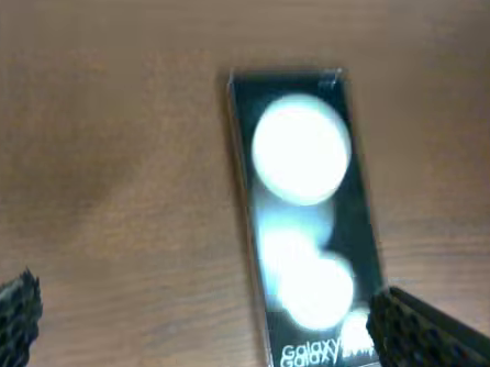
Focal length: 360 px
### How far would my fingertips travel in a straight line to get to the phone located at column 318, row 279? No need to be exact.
108 millimetres

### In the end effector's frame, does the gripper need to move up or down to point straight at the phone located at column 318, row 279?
down

